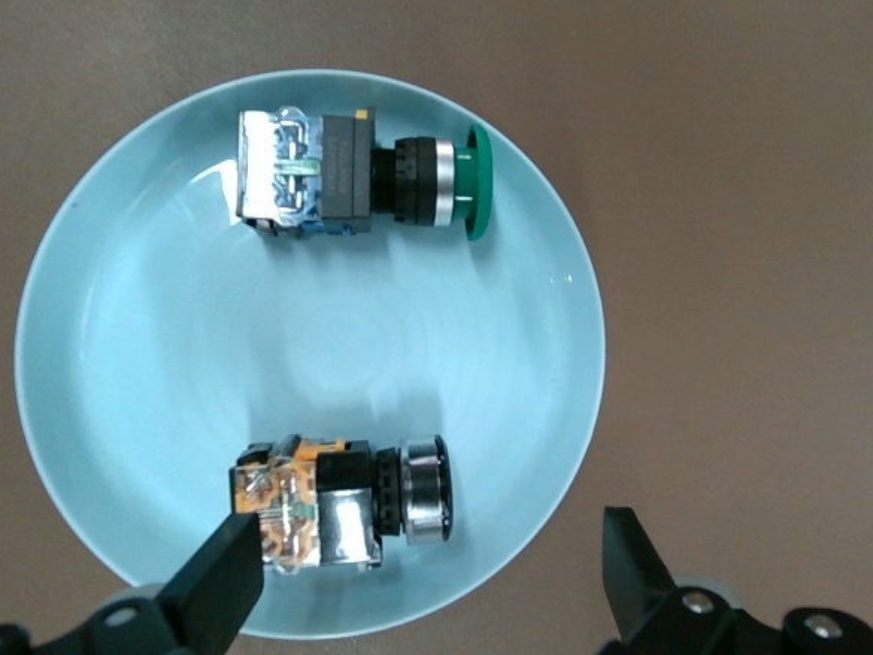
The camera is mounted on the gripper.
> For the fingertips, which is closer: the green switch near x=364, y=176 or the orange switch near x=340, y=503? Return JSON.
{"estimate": "orange switch"}
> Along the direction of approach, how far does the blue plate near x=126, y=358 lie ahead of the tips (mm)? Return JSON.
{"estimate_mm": 27}
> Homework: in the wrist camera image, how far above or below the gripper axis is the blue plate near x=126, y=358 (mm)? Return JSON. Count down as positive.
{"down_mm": -42}
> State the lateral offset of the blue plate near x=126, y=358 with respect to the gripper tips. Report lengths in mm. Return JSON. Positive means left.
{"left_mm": 103}
